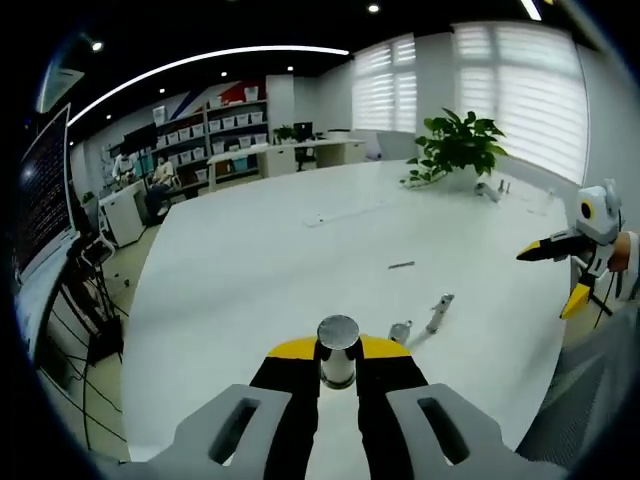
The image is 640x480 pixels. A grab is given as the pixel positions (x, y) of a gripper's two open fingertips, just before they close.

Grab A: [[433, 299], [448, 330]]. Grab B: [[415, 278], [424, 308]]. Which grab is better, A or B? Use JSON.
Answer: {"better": "A", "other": "misses"}

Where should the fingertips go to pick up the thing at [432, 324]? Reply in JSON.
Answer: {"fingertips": [[434, 298], [446, 332]]}

